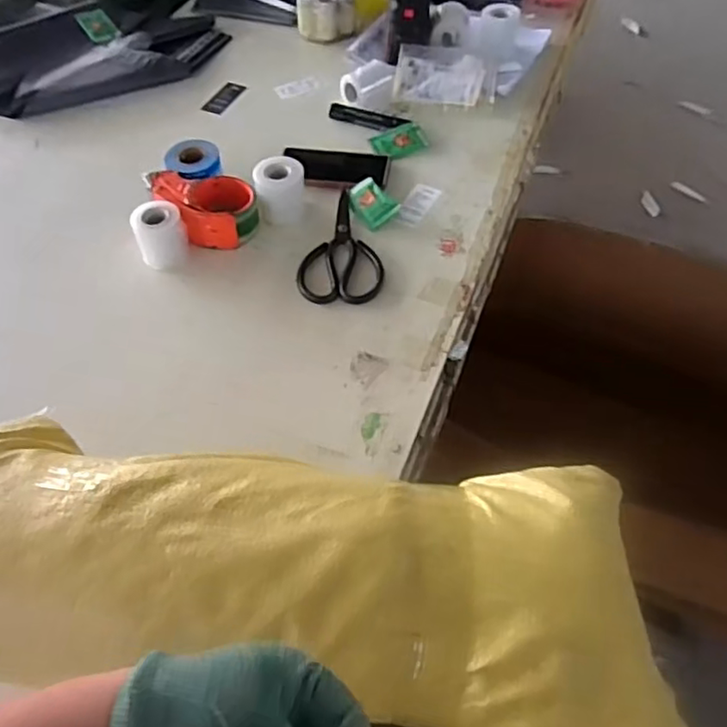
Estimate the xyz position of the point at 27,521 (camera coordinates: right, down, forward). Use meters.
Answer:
(-0.245, 0.116, 0.420)

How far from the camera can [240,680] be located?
0.861 ft

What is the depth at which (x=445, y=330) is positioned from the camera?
75.3 cm

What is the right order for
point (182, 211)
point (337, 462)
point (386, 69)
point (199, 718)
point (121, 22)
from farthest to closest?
point (121, 22) → point (386, 69) → point (182, 211) → point (337, 462) → point (199, 718)

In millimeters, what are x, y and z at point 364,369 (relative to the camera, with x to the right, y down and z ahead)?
(0, 9, 719)

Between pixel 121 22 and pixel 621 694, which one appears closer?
pixel 621 694

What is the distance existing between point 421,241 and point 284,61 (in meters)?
0.542

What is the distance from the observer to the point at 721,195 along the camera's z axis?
8.008ft

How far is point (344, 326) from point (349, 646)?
44.8 cm

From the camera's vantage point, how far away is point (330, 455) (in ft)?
2.139

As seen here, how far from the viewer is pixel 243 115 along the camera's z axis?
3.404 feet

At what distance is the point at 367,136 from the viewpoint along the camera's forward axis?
0.986 m

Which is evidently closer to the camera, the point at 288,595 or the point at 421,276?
the point at 288,595

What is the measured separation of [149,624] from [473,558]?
0.226 meters

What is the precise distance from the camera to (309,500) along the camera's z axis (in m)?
0.438

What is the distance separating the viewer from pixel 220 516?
42.5 centimetres

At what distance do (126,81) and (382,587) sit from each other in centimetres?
102.1

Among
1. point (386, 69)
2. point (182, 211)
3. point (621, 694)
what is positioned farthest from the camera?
point (386, 69)

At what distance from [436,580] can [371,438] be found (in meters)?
0.268

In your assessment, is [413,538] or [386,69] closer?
[413,538]

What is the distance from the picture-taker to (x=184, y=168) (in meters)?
0.870

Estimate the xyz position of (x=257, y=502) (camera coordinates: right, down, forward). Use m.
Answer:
(-0.078, 0.103, 0.435)

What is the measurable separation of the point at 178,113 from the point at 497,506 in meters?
0.888
